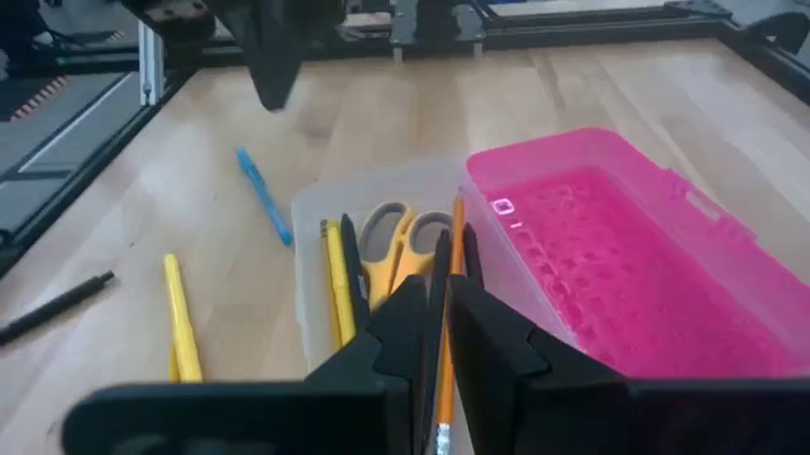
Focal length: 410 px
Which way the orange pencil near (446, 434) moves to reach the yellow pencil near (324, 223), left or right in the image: left.
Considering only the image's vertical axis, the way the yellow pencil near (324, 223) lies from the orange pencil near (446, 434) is up.
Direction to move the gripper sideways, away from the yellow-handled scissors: right.
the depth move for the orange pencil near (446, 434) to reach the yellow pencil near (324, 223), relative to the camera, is farther
